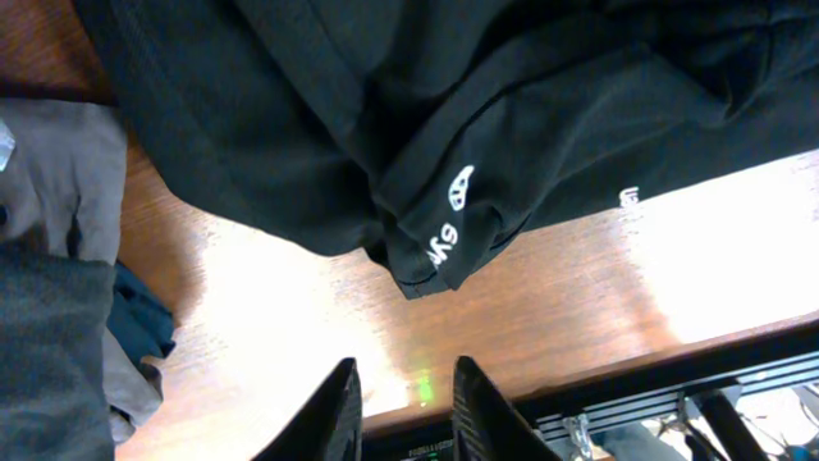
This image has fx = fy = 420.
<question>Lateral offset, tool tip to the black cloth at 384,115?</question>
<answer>0.4 inches left</answer>
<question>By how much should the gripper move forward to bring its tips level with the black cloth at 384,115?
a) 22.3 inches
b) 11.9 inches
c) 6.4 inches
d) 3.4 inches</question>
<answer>d</answer>
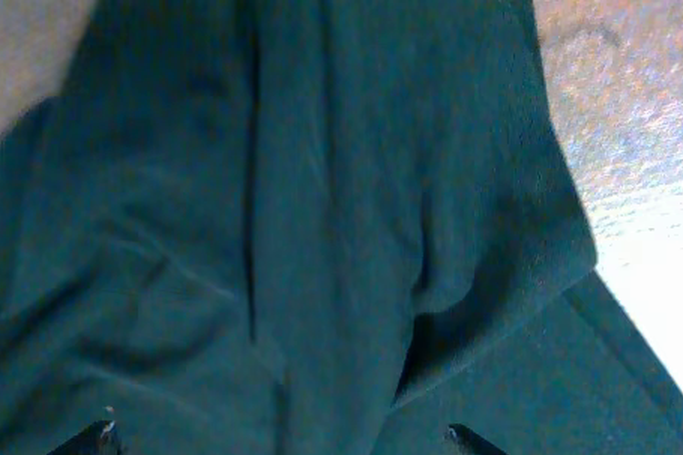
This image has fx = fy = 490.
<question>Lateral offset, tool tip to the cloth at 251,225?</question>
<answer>0.5 inches left</answer>
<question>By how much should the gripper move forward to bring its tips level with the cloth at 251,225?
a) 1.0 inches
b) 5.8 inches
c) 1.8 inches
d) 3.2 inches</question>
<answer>b</answer>
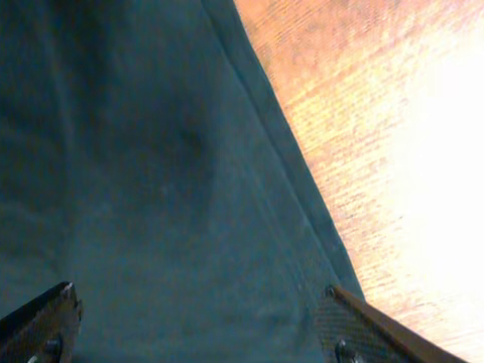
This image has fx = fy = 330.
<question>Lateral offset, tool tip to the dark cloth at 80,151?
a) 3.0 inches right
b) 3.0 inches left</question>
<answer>b</answer>
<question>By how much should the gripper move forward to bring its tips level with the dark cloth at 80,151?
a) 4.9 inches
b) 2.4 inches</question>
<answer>a</answer>
